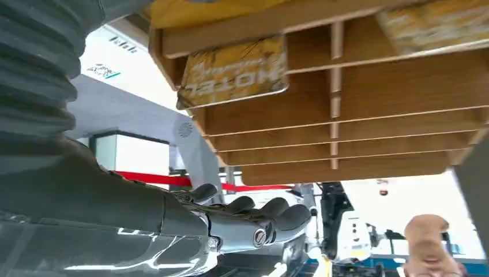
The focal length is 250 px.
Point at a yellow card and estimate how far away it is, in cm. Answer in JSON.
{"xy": [236, 72], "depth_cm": 12.0}
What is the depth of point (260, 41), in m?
0.127
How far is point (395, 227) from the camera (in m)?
0.929
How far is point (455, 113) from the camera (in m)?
0.179
